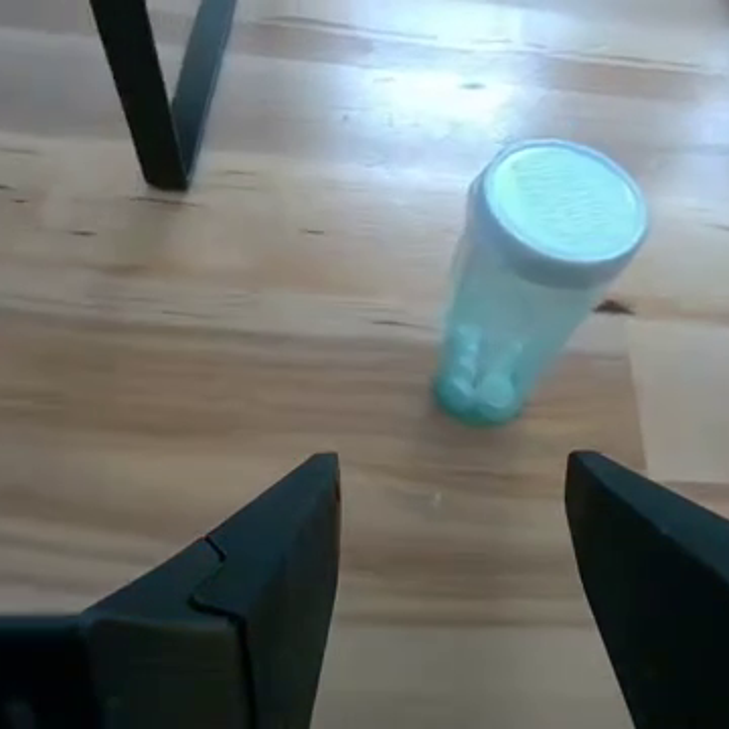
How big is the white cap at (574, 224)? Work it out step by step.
Actual span ≈ 2.7 cm
Edge pixels: (492, 162), (625, 262)
Span in pixels = √((625 − 492)² + (262 − 162)²) = 166 px
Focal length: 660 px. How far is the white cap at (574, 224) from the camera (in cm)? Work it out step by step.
Depth = focal length × actual span ÷ span in pixels = 660 × 2.7 ÷ 166 = 10.7 cm
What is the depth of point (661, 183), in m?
0.202
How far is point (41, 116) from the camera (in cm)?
18.3
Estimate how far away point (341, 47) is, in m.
0.216
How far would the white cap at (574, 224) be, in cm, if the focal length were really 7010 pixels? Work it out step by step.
Depth = focal length × actual span ÷ span in pixels = 7010 × 2.7 ÷ 166 = 114.0 cm
